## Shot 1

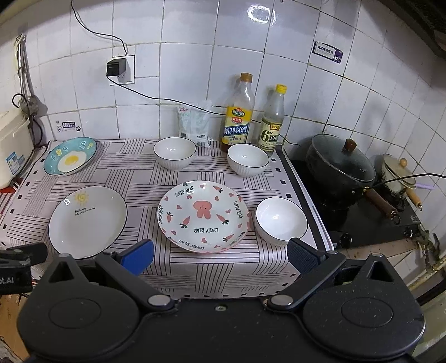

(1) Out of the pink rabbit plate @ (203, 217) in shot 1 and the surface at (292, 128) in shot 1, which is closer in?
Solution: The pink rabbit plate @ (203, 217) in shot 1 is the nearer one.
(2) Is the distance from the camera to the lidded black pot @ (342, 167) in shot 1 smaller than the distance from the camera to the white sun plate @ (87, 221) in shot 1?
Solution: no
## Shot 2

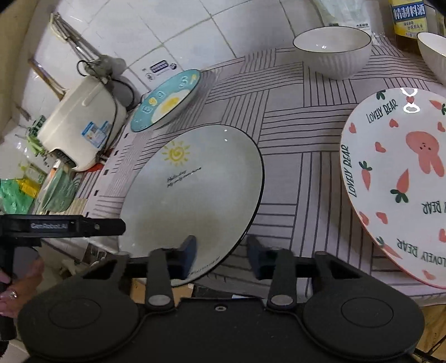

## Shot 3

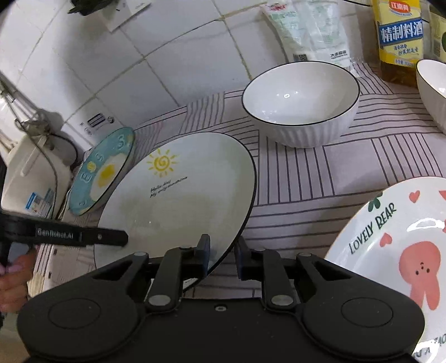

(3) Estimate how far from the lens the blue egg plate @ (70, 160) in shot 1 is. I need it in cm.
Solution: I'd estimate 55.2 centimetres.
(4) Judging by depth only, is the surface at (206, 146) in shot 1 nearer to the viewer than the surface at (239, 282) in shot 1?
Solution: no
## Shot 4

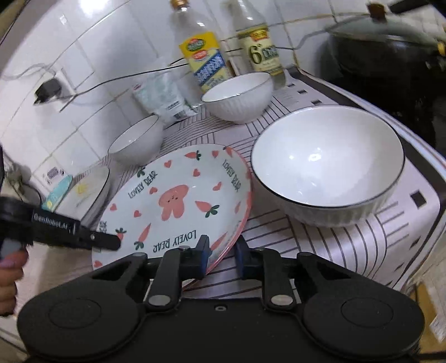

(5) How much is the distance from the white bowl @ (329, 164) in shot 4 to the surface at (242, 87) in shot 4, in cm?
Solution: About 24.9 centimetres.
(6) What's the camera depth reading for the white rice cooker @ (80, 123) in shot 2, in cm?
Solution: Around 43.7 centimetres.
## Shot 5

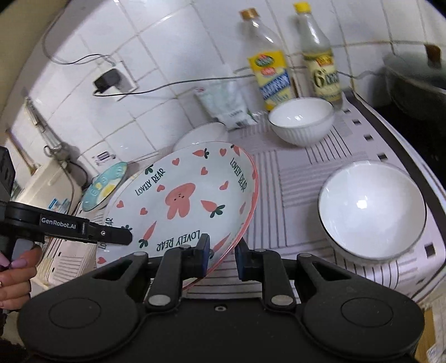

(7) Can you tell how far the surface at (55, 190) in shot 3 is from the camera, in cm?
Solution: Around 41.4 centimetres.
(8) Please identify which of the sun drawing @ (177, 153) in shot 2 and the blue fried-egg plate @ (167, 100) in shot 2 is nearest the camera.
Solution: Should be the sun drawing.
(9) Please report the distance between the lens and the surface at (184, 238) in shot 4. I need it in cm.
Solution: Its depth is about 20.1 centimetres.
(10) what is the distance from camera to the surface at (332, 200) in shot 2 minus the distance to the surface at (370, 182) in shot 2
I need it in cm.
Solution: 2.3 centimetres behind.
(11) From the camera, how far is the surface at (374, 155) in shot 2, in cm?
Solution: That's 15.3 centimetres.
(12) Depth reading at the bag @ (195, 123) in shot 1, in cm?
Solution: Estimated at 61.9 centimetres.
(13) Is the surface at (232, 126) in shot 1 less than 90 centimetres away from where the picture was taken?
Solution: yes
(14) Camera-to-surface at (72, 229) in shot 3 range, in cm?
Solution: Maybe 14.6 centimetres.
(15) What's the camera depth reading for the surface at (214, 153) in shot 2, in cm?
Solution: It's roughly 22.0 centimetres from the lens.
